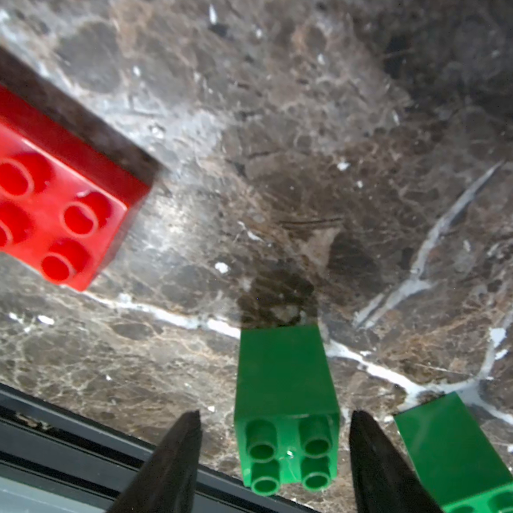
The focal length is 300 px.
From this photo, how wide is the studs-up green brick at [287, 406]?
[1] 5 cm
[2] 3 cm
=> [2] 3 cm
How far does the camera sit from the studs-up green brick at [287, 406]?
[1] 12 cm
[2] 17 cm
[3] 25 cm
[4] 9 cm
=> [4] 9 cm
